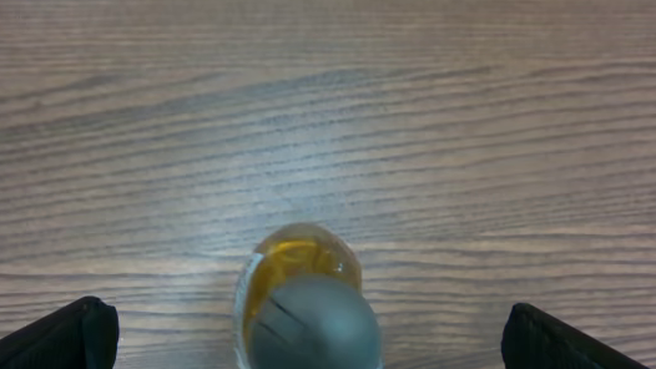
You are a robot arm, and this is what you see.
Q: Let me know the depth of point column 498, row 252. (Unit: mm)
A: ~272mm
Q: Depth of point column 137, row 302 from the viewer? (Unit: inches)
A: ~9in
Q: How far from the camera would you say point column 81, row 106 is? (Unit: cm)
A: ~25cm
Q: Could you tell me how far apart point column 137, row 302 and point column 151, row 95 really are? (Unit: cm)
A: ~13cm
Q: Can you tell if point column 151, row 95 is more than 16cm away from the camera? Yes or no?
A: yes
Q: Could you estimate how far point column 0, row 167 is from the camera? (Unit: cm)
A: ~24cm
